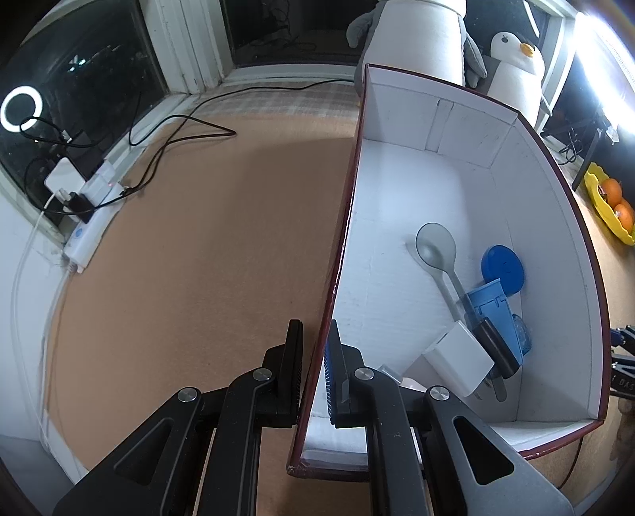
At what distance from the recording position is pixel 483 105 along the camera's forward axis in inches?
6.96

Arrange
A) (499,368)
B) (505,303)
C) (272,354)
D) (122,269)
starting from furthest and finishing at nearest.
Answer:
1. (122,269)
2. (505,303)
3. (499,368)
4. (272,354)

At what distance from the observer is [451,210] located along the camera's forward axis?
218mm

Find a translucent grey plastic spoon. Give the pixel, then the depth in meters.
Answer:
(436, 250), 0.197 meters

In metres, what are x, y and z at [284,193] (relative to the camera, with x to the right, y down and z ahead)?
(-0.029, -0.071, 0.236)

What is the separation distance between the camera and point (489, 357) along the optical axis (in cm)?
13.2

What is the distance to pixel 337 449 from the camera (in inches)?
5.26

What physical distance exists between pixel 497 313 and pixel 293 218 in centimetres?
19.8

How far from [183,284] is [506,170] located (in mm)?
371

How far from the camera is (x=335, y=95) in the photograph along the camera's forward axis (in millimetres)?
337

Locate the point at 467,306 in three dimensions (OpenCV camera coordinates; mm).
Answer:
(128, 35, 171)

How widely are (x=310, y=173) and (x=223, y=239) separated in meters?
0.11

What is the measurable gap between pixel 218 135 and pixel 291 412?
347 mm

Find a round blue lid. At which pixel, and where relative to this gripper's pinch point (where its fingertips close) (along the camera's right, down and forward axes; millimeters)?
[503,269], offset (175, -30, 43)

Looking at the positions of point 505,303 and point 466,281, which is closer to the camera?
point 505,303

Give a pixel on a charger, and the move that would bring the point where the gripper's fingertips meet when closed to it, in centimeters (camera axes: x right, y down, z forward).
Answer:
(460, 357), offset (10.0, 2.9, 0.5)

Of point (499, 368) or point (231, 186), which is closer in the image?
point (499, 368)

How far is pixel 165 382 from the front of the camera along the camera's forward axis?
0.16 m

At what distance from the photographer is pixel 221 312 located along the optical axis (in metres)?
0.18

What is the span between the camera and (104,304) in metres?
0.19
